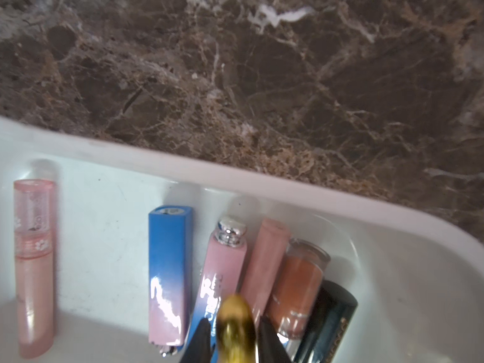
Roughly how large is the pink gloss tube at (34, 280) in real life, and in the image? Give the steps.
True size ≈ 10.6 cm
Endpoints: (34, 179), (34, 357)
Apparent size = 357 − 179 = 178 px
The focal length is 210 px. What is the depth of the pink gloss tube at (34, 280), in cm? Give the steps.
Depth = focal length × true size ÷ apparent size = 210 × 10.6 ÷ 178 = 12.5 cm
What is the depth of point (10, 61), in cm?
12.2
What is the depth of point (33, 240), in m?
0.121
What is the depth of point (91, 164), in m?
0.124
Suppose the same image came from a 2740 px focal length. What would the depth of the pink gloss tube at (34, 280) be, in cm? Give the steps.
Depth = focal length × true size ÷ apparent size = 2740 × 10.6 ÷ 178 = 163.2 cm
